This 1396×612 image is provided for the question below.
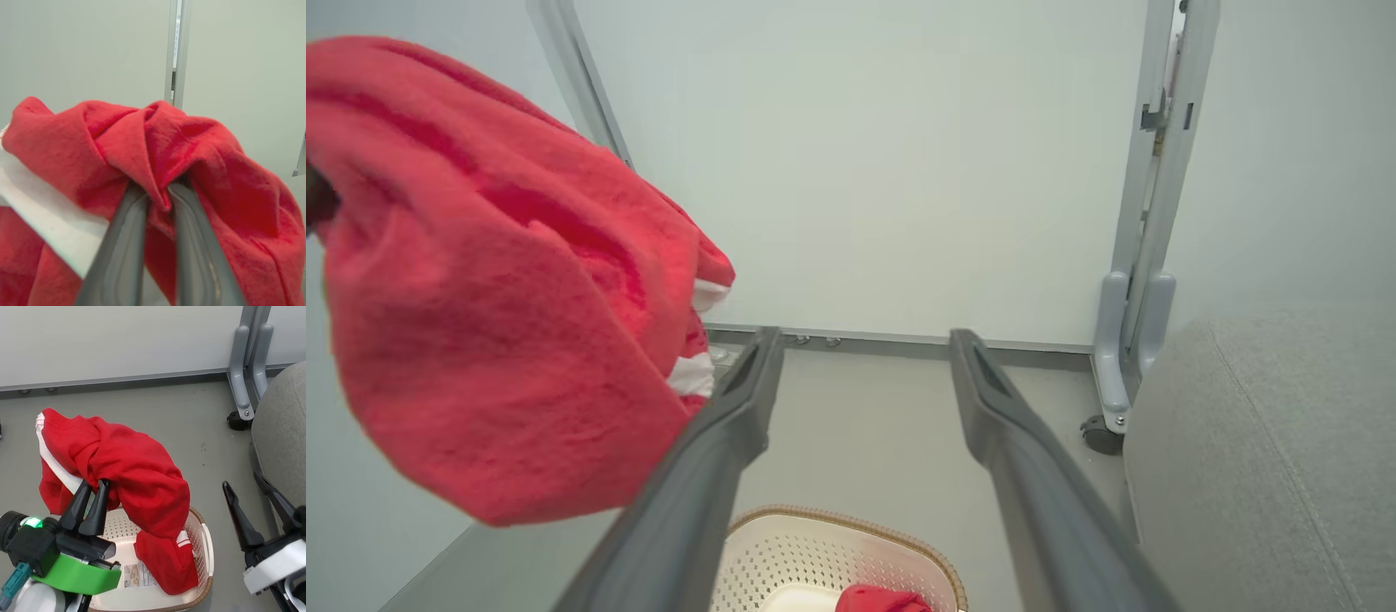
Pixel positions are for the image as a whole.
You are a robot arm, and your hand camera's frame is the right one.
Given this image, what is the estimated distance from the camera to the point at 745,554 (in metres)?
0.523

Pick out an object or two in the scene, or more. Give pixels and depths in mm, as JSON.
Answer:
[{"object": "clothing", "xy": [477, 339], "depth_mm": 105}, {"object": "basket", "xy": [851, 543], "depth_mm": 502}]

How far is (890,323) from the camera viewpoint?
921 millimetres

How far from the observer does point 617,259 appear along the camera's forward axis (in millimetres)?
136

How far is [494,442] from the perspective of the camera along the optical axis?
11.0 cm

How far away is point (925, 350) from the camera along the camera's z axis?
98.8 centimetres

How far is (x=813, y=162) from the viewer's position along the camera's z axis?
0.789 meters

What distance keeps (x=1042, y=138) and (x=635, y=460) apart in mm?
706

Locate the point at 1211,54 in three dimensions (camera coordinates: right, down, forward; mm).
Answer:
(478, -332, 530)

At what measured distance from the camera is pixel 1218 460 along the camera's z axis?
12.94 inches

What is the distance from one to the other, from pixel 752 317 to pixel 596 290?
0.947 metres

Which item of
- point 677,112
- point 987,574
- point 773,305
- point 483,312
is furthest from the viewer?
point 773,305

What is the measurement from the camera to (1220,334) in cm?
40.9

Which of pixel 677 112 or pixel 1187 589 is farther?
pixel 677 112

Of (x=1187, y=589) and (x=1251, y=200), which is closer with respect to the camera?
(x=1187, y=589)

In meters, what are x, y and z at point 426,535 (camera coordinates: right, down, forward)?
(-0.692, 0.378, 0.644)

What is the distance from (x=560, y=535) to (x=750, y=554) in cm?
43.8

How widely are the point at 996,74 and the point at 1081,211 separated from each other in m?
0.259
